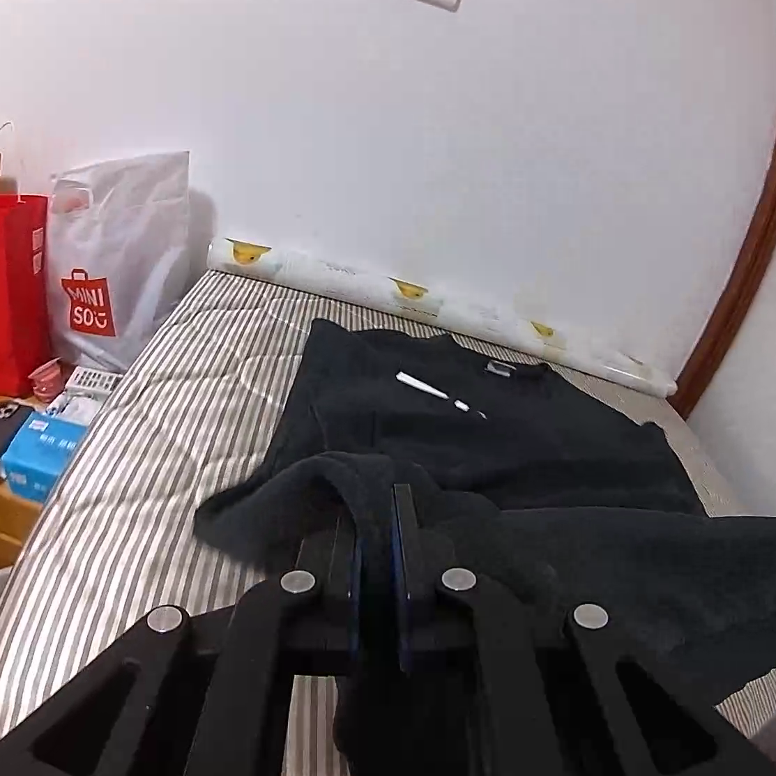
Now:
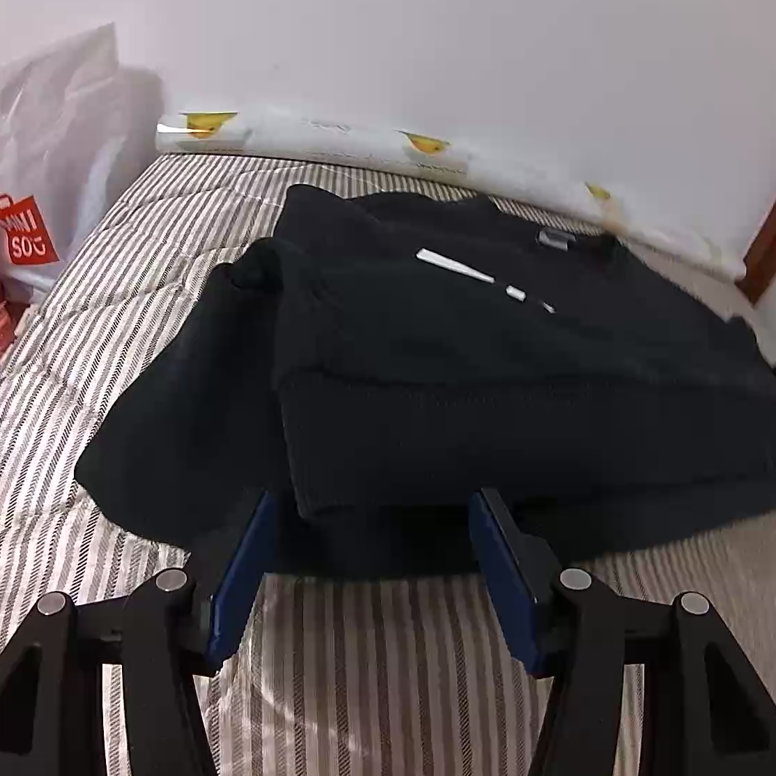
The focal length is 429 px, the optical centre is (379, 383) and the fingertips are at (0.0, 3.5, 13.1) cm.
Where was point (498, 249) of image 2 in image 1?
[455, 374]
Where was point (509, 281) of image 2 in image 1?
[458, 397]
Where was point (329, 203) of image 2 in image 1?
[339, 335]
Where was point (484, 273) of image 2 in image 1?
[441, 391]
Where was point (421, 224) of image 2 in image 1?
[400, 354]
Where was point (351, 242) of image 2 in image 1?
[352, 366]
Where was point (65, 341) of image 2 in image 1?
[157, 399]
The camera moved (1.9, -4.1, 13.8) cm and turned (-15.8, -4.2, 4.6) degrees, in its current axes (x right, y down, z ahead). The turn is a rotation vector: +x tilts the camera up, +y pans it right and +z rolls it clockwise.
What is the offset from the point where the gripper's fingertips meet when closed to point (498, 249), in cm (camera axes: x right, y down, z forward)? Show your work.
Same point in image 1: (455, 374)
Lens distortion: too large to triangulate
Estimated depth ≈ 33.1 cm
Right of the camera ≈ 9.8 cm
Down from the camera ≈ -11.0 cm
Offset = (right, down, depth) - fingertips = (9.8, -11.0, 33.1) - (0.0, 3.5, 13.1) = (9.8, -14.5, 20.0) cm
Between the fingers? no
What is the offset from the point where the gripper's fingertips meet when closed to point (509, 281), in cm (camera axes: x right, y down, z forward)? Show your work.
Same point in image 1: (458, 397)
Lens distortion: too large to triangulate
Estimated depth ≈ 29.7 cm
Right of the camera ≈ 9.5 cm
Down from the camera ≈ -7.4 cm
Offset = (right, down, depth) - fingertips = (9.5, -7.4, 29.7) - (0.0, 3.5, 13.1) = (9.5, -10.9, 16.6) cm
Between the fingers? no
